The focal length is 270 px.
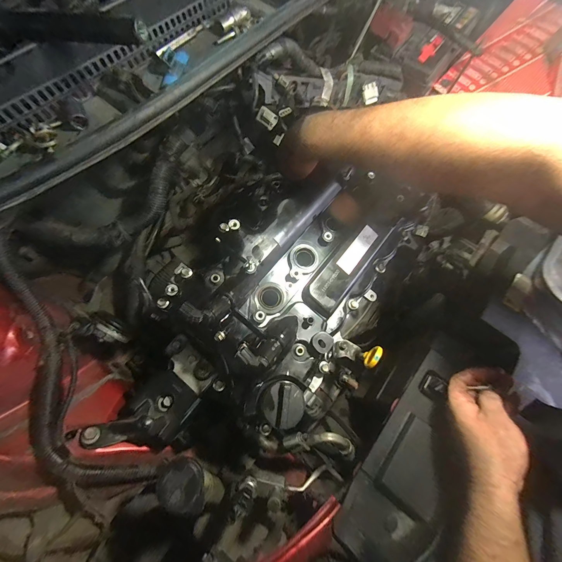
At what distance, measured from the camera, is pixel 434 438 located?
0.374 m

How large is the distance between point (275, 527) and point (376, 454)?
0.218 meters

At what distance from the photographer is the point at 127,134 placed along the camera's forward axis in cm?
26.5

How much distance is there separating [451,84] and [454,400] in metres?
0.651

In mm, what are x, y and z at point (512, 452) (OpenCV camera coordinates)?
(235, 174, 271)

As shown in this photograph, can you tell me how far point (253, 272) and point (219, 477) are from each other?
340 mm

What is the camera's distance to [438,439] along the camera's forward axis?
1.220 ft

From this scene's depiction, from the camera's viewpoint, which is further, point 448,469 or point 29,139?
point 448,469

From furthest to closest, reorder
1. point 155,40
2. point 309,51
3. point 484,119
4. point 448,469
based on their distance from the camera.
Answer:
point 309,51
point 448,469
point 155,40
point 484,119

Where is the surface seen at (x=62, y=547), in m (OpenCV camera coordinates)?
(-0.286, 0.349, 0.349)

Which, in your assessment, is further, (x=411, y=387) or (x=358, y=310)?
(x=358, y=310)

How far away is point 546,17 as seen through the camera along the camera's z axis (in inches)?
23.11

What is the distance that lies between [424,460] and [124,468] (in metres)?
0.414

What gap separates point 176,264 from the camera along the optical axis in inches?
36.21

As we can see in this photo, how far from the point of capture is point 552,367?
402mm

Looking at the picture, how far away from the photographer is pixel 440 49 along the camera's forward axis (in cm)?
52.2

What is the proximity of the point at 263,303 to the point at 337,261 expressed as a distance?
126 mm

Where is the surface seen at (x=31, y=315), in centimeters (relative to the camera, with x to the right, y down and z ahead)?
(-32.6, 4.5, 35.0)

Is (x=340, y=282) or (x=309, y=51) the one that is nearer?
(x=340, y=282)

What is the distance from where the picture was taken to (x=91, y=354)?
17.80 inches

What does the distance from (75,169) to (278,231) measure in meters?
0.238

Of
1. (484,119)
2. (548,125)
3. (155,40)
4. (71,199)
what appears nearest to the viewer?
(548,125)

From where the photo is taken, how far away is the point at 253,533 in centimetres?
47.0
